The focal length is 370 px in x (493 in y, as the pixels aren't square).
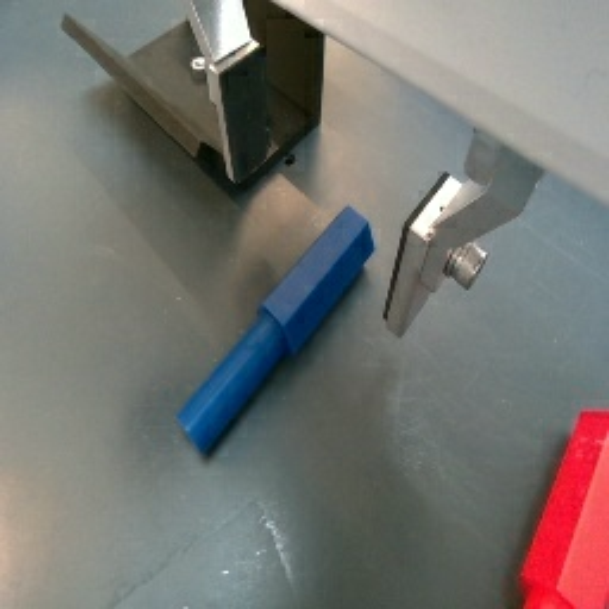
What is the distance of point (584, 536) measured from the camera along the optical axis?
113mm

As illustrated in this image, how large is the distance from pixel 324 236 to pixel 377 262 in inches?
1.34

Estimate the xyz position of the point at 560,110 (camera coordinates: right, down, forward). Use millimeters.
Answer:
(40, -22, 56)

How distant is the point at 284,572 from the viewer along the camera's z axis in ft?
0.411

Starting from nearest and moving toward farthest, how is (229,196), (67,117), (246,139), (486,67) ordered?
(486,67), (246,139), (229,196), (67,117)

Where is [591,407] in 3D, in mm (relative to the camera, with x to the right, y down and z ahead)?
(120, 32, 150)

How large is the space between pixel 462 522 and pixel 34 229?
0.719ft

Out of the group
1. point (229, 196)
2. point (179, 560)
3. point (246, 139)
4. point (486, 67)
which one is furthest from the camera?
point (229, 196)

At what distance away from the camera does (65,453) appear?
5.55 inches

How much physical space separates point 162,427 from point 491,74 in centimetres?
13.7

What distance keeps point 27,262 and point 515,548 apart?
0.747 feet

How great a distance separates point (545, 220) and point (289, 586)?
0.600ft

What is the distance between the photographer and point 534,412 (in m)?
0.149

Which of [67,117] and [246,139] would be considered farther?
[67,117]

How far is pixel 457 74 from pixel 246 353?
0.099m

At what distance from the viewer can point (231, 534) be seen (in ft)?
0.426

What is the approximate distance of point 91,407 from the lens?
0.149 metres

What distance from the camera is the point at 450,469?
5.50 inches

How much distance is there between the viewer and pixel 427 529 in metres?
0.131

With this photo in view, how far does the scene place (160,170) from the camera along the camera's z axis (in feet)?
0.676

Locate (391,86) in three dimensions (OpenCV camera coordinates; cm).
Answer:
(6.1, -10.6, 24.0)

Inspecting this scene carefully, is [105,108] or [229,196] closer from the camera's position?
[229,196]
